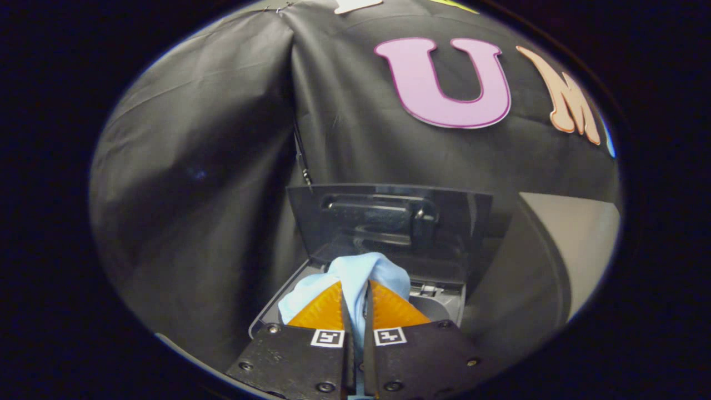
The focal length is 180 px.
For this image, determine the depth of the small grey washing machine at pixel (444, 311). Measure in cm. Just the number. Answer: 22.4
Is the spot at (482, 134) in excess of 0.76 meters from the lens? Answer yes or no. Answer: no
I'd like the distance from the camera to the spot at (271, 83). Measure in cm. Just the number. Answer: 31.5
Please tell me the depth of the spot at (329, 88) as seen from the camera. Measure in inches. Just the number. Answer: 14.4
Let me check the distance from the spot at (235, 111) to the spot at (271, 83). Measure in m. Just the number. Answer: 0.130
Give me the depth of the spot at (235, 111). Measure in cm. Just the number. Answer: 28.1
